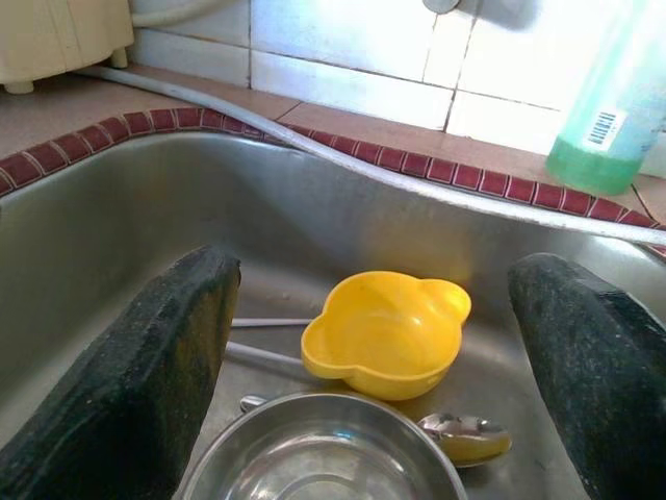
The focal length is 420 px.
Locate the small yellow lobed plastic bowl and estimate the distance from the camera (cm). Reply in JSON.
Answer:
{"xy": [385, 333], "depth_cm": 34.1}

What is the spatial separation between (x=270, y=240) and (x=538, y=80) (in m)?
0.262

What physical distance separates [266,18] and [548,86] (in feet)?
0.817

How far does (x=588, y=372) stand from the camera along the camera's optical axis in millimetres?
69

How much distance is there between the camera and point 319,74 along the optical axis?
380 millimetres

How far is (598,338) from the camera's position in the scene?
0.222 ft

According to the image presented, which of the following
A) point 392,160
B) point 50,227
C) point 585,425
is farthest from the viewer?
point 392,160

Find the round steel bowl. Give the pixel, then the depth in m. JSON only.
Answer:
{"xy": [324, 458], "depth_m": 0.284}

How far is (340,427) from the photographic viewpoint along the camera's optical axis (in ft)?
0.959

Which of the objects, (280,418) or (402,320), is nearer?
(280,418)

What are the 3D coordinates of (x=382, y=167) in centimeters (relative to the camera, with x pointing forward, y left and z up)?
(31.7, -3.8, 5.9)

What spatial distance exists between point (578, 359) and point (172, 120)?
0.339 m

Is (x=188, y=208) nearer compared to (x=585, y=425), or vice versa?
(x=585, y=425)

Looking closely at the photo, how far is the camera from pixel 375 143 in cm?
33.6

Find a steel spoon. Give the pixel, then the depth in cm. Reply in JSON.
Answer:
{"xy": [465, 431], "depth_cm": 29.4}

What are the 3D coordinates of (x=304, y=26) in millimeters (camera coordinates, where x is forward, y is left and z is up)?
(363, 25, 192)

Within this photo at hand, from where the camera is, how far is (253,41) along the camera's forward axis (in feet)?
1.252

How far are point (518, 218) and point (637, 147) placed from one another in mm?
99

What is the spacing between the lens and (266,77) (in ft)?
1.298

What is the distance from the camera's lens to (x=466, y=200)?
0.935ft
